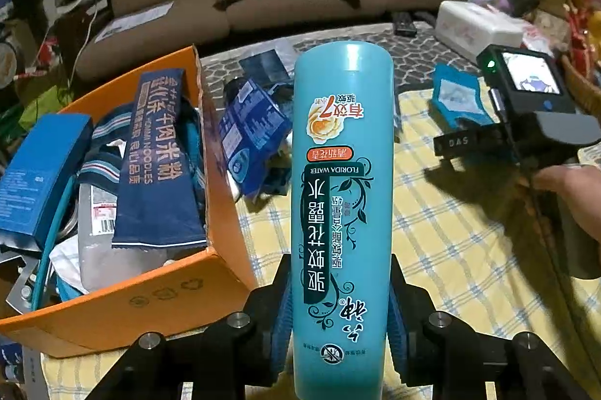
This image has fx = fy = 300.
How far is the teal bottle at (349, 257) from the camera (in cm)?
10.0
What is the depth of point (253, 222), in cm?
27.5
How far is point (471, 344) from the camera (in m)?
0.068
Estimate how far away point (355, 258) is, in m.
0.092
